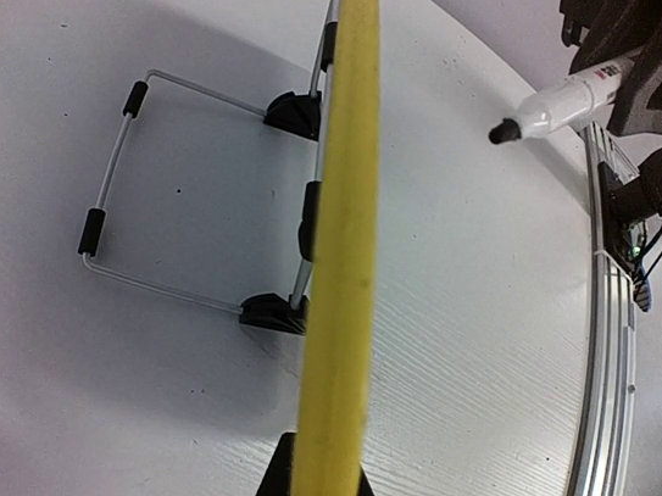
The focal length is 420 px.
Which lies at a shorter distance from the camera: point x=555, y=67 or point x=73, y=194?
point x=73, y=194
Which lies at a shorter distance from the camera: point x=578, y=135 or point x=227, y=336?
point x=227, y=336
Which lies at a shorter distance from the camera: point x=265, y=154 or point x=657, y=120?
point x=657, y=120
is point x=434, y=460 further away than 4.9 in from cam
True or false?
true
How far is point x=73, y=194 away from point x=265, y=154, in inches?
5.4 in
